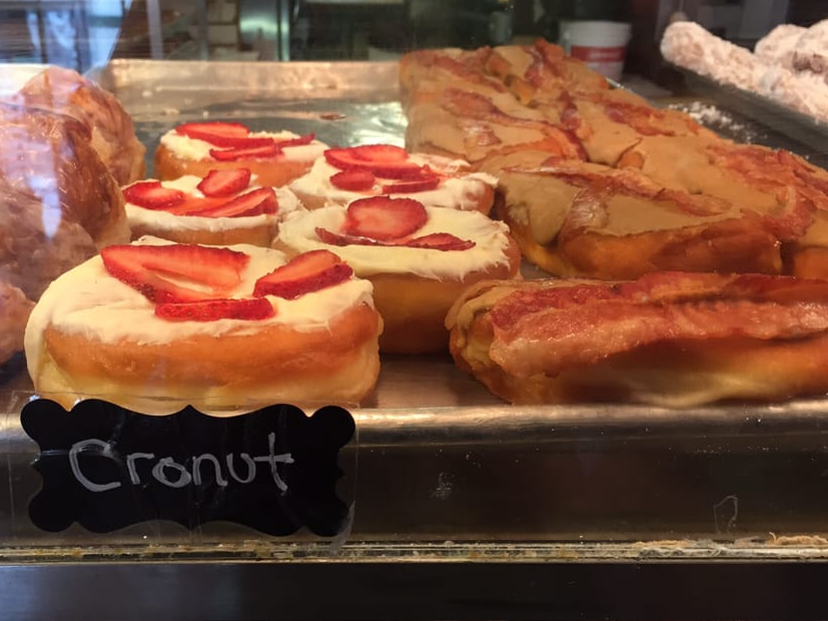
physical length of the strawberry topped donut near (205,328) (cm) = 9.1
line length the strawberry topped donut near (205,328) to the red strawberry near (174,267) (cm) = 3.1
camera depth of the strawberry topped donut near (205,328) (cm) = 29.2
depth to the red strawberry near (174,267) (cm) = 31.7
